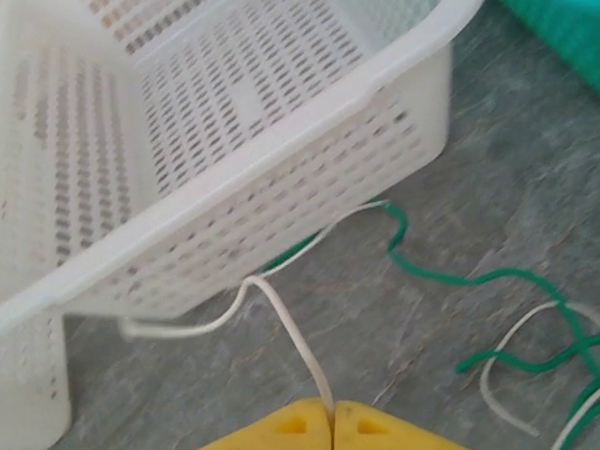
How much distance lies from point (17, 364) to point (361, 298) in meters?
0.181

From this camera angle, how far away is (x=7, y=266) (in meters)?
0.254

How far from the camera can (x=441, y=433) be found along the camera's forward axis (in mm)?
204

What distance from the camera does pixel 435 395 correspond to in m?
0.213

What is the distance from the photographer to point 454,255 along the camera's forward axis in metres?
0.239

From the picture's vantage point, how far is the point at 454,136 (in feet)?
0.893

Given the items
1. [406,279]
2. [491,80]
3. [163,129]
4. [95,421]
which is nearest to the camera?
[406,279]

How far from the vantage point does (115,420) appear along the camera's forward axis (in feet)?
0.965

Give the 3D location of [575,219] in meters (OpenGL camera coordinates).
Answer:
(0.123, 0.002, -0.218)

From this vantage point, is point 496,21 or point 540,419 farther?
point 496,21

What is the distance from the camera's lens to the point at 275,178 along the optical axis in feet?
0.684

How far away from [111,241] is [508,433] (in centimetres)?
16.9

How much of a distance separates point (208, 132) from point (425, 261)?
7.81 inches

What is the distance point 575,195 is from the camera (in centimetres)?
22.4

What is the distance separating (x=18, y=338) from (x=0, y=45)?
217mm

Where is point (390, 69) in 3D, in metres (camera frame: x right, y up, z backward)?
(0.030, 0.052, -0.169)

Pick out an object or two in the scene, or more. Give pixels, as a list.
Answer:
- white wire [294, 331]

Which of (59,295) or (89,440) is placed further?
(89,440)
